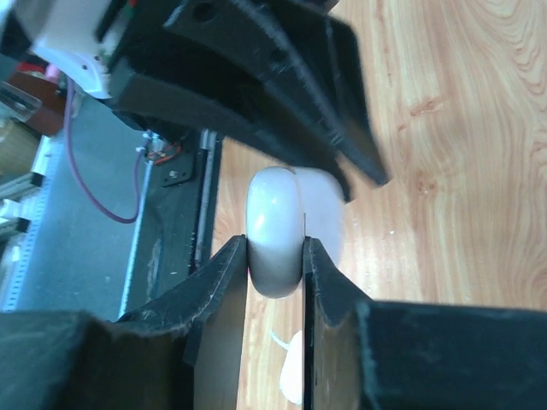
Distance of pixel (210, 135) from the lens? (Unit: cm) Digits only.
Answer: 57.5
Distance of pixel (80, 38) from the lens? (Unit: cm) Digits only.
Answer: 14.2
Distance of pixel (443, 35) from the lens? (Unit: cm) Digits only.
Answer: 40.1
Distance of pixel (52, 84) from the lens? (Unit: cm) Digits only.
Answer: 91.7
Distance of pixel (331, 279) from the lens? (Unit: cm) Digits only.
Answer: 9.6
